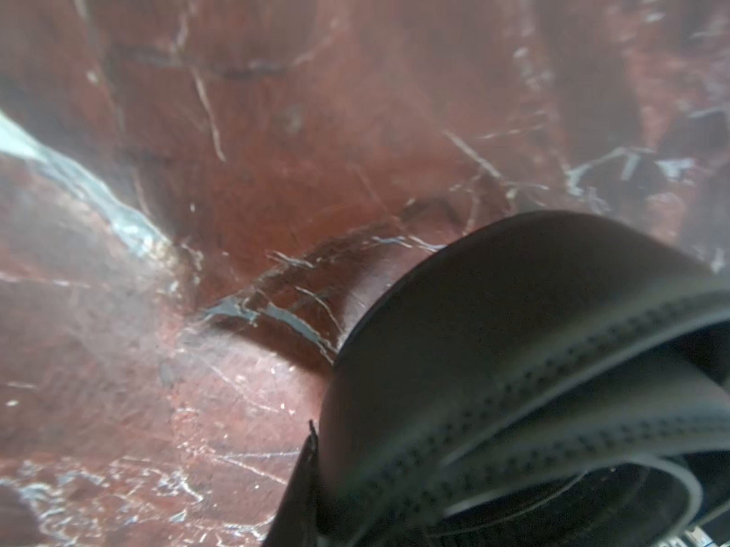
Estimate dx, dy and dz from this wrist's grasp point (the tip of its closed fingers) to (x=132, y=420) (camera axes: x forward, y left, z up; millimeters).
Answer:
(1, 70, 5)

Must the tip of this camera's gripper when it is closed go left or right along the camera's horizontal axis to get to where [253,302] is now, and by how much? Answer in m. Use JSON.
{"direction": "left", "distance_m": 0.027}

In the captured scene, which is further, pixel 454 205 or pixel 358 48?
pixel 454 205

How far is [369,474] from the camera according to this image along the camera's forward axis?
0.061 metres

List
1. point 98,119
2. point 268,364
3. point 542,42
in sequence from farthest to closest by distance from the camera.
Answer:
1. point 268,364
2. point 542,42
3. point 98,119

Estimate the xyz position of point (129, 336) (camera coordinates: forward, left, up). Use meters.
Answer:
(0.082, 0.066, -0.017)

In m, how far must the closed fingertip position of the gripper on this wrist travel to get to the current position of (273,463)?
0.054

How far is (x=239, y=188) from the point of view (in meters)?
0.073

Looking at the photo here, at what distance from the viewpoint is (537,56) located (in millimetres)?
82

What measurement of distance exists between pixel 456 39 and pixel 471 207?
0.042 meters

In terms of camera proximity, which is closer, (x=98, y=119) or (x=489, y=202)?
(x=98, y=119)

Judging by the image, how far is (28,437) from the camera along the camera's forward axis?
0.284 ft

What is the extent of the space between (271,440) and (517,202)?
12.2cm

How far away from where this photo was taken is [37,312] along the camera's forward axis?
2.81 inches

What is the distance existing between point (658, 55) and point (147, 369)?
17.2cm

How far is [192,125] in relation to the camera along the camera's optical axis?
6.4 centimetres

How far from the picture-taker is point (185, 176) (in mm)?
68

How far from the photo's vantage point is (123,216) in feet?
0.223

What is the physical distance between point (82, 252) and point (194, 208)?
0.028 metres

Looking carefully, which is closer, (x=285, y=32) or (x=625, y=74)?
(x=285, y=32)

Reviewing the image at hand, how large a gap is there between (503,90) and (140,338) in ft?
0.386

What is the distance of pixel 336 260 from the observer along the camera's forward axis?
91 mm

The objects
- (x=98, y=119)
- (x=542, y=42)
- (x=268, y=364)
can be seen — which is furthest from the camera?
(x=268, y=364)

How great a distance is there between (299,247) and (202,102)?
39mm

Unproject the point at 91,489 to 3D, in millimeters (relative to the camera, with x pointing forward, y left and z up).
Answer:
(104, 99, -73)

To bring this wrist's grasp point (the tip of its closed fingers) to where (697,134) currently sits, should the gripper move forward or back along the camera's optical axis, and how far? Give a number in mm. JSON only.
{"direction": "forward", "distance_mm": 18}

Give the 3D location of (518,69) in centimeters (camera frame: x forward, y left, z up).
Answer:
(8.2, -3.9, 4.9)
